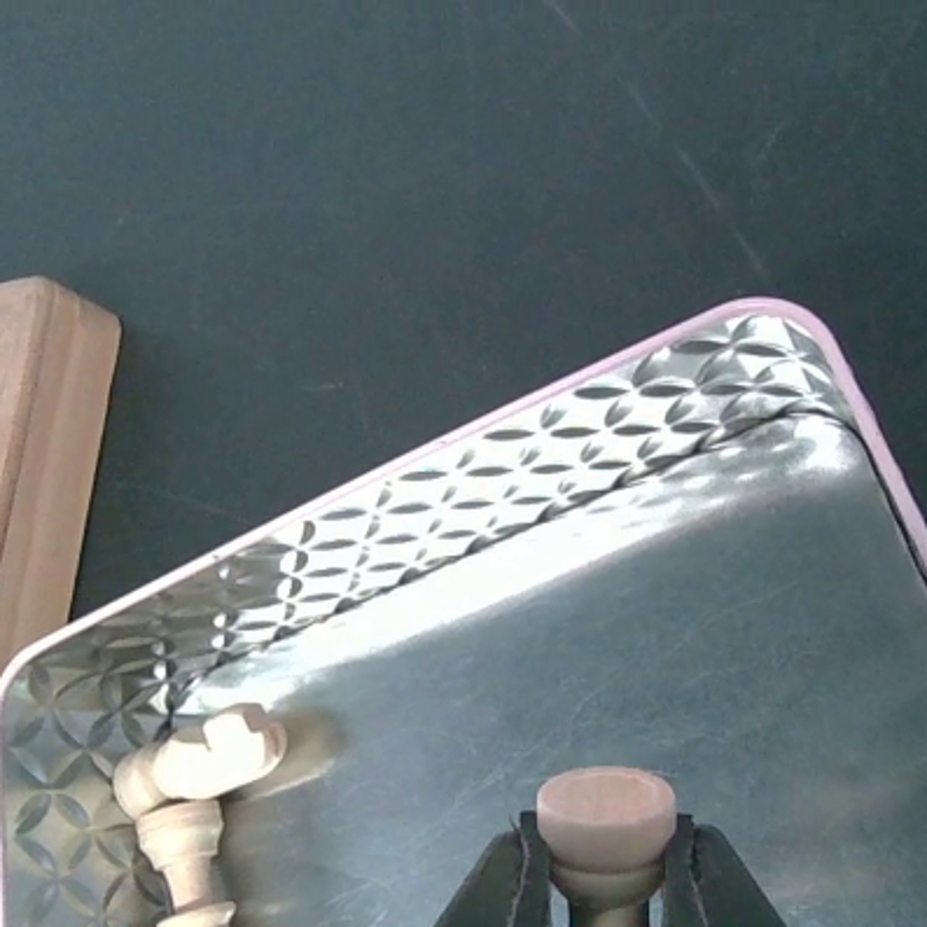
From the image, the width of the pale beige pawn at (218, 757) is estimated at 0.6 inches.
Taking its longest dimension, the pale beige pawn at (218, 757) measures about 1.5 inches.
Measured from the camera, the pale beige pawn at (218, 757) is 7.3 inches away.
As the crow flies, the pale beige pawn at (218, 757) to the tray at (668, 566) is 3.9 inches.
